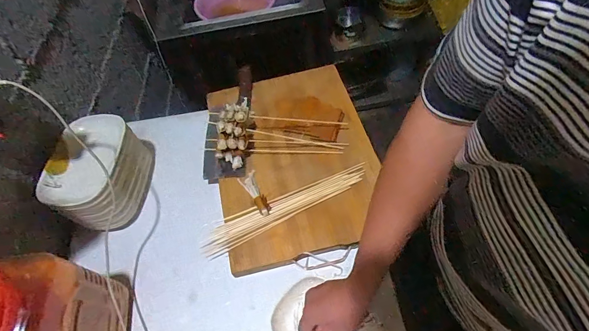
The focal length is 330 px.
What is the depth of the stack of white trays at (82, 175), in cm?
66.6
